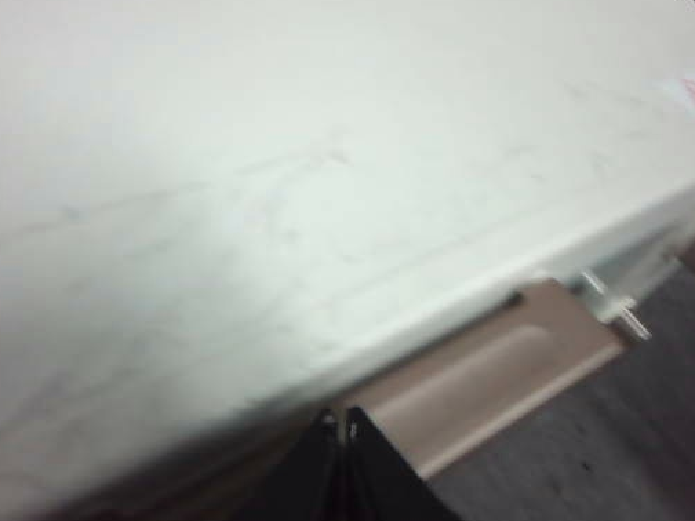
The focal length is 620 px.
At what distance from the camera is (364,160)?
0.16 meters

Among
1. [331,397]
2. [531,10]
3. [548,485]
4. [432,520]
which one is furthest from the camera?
[548,485]

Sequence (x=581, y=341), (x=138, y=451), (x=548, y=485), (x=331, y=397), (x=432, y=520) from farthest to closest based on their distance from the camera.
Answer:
(x=548, y=485), (x=581, y=341), (x=331, y=397), (x=138, y=451), (x=432, y=520)

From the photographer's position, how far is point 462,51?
0.20 metres

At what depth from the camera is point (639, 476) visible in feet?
1.16

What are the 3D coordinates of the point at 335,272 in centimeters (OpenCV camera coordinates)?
(-0.3, 0.3, 13.9)

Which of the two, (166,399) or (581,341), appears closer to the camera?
(166,399)

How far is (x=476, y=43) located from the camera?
20.2 centimetres

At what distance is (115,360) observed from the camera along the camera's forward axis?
117mm

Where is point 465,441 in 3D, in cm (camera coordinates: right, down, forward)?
(2.5, 3.9, 13.5)

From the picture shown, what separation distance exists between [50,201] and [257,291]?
1.96 inches

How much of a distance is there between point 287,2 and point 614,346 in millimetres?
140

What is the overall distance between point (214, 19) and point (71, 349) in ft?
0.37

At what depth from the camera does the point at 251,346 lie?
0.12m

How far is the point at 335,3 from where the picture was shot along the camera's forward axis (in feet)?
0.66

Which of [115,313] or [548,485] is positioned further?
[548,485]

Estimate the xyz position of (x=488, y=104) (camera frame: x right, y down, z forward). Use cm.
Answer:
(4.1, -4.6, 18.5)

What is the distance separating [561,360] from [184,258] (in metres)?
0.09

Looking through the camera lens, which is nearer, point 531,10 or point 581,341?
point 581,341

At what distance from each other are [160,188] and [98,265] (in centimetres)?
2.5

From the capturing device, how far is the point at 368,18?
20.0 centimetres

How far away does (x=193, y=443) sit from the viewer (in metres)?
0.11

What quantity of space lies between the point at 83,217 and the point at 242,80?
2.39 inches
